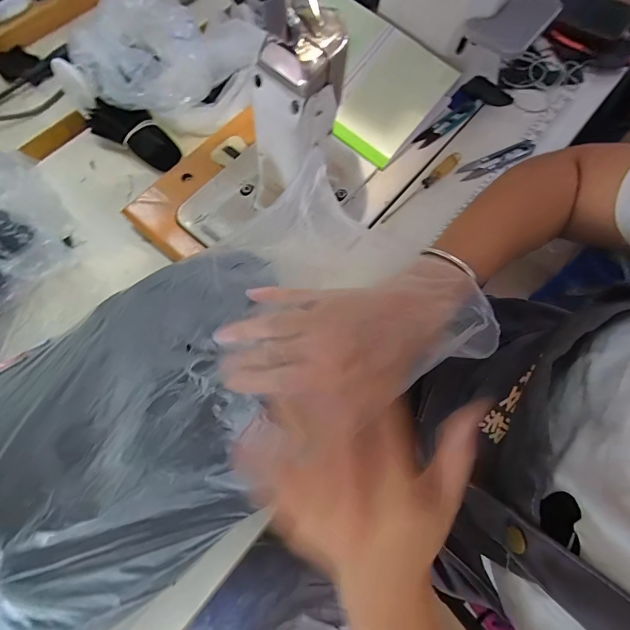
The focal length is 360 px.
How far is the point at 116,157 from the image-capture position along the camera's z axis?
47.7 centimetres

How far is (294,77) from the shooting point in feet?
0.852

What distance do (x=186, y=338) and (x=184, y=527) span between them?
5.31 inches

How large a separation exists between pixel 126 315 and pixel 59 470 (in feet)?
0.409

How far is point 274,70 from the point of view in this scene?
10.37 inches

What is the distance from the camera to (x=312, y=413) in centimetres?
24.6

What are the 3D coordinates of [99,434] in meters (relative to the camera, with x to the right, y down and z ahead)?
(-0.158, 0.088, 0.263)

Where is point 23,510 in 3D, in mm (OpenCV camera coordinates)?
(-197, 132, 241)

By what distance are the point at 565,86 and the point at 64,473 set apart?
683 mm

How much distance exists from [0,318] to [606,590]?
1.731ft

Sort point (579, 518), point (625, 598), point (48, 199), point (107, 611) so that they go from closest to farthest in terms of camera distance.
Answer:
point (625, 598)
point (579, 518)
point (107, 611)
point (48, 199)

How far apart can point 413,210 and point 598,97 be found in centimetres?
31.4

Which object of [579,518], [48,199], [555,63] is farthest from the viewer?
[555,63]

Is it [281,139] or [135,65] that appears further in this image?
[135,65]

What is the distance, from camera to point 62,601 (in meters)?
0.230

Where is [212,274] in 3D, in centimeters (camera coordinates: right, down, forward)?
(-8.8, -3.5, 30.6)

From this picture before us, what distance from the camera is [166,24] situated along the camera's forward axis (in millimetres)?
468

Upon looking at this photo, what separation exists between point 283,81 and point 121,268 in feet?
0.905

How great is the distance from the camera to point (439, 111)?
46.4 centimetres

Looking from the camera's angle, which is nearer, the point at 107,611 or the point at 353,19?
the point at 107,611

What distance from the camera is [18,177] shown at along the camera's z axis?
1.366ft

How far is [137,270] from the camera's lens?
0.412m

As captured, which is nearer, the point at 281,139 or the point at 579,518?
the point at 579,518
